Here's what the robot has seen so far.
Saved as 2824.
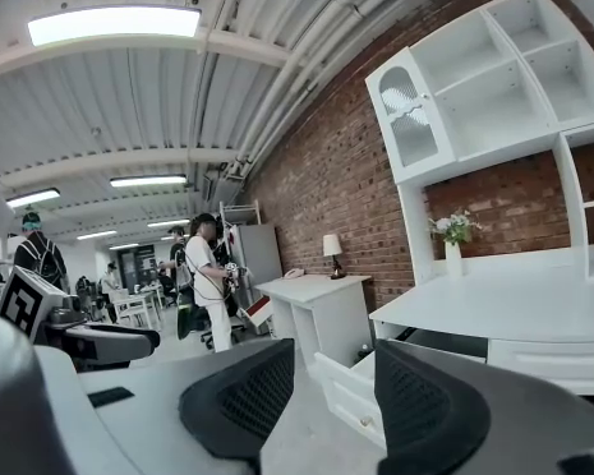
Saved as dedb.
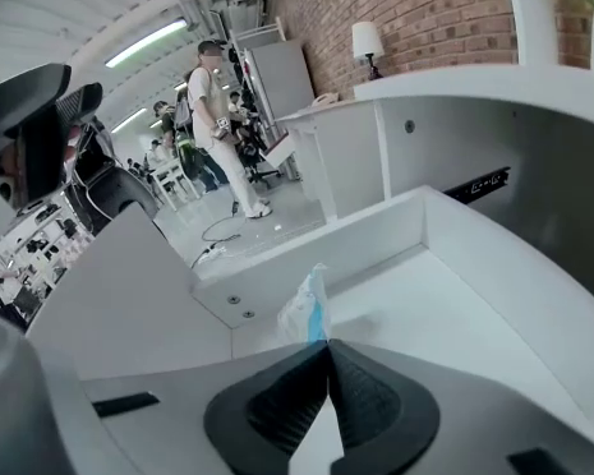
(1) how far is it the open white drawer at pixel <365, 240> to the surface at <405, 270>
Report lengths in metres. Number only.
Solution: 0.07
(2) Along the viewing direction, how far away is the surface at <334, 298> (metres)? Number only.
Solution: 0.22
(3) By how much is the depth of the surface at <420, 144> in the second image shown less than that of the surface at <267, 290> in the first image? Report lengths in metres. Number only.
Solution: 1.57
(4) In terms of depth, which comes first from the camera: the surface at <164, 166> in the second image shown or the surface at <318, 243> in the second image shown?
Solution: surface at <318, 243> in the second image shown
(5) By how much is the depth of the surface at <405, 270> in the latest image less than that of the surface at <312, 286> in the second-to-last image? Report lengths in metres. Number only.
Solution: 1.28
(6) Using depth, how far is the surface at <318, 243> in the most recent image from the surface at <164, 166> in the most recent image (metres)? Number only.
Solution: 4.03
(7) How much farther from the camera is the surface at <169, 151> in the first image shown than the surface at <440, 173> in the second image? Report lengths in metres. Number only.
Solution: 2.41
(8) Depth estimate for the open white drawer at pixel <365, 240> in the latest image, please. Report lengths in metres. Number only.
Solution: 0.21
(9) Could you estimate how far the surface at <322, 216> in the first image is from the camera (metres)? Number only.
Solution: 1.90
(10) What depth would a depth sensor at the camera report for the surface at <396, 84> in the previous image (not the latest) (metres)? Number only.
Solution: 0.73
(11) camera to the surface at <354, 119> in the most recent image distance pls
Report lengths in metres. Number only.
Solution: 0.67
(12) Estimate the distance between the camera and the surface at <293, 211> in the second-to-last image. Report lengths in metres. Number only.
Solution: 2.40
